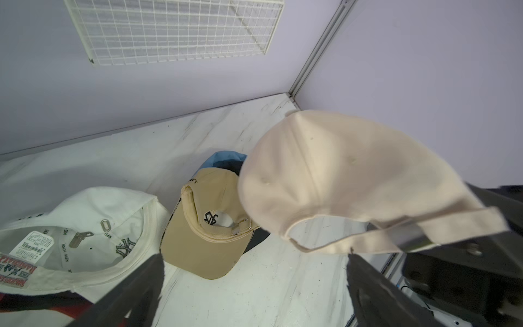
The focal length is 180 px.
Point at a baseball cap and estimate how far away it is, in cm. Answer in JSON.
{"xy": [329, 164], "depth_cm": 15.7}
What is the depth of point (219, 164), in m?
0.51
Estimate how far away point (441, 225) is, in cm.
12.1
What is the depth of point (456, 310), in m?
0.13
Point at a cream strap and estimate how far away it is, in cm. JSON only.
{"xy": [458, 226], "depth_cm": 12.0}
